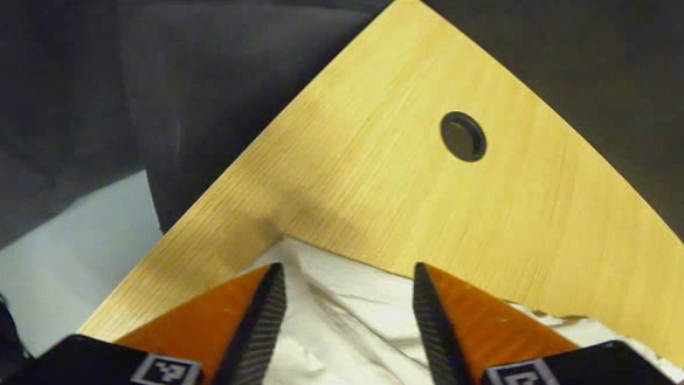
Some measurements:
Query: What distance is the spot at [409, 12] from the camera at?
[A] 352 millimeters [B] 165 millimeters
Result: [A] 352 millimeters
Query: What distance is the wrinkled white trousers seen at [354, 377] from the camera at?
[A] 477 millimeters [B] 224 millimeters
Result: [B] 224 millimeters
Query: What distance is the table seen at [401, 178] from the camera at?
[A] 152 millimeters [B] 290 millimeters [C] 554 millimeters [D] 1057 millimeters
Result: [B] 290 millimeters
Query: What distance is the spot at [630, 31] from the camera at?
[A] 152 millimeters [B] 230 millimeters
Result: [B] 230 millimeters
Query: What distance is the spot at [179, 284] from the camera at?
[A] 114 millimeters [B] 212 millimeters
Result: [B] 212 millimeters
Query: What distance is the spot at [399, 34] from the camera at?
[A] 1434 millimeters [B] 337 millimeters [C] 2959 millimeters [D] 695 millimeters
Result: [B] 337 millimeters
